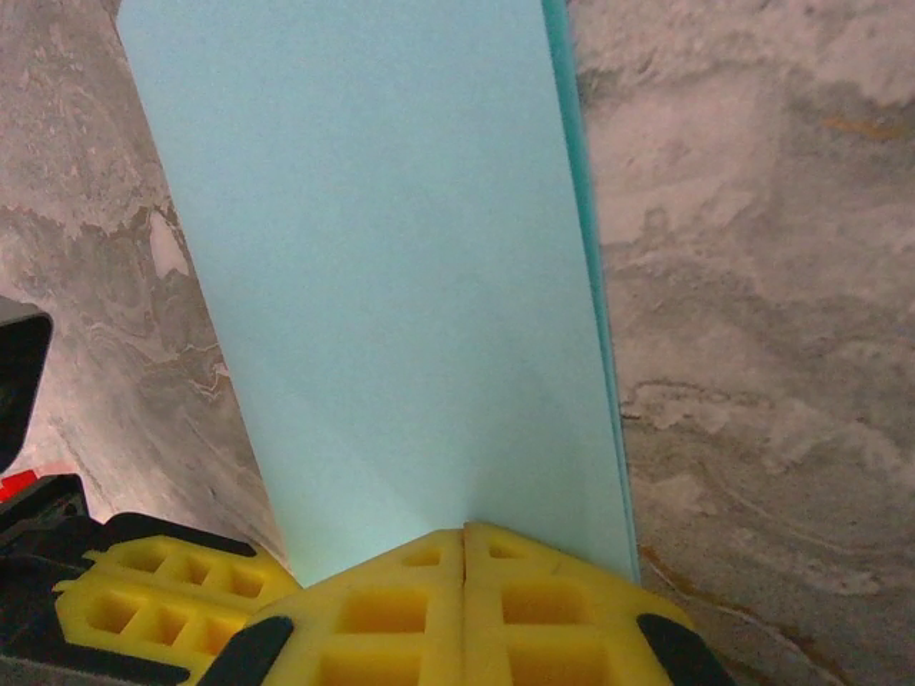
Question: Is the light-blue paper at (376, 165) higher or lower than the gripper's aim point in the wrist camera, and by what distance, in m?
Answer: up by 0.060

Question: side-to-side offset of the light-blue paper from fingertips
In m, please.
Answer: left by 0.014

Question: Determine the axial distance between the fingertips and the light-blue paper. In m, please.
Answer: 0.020

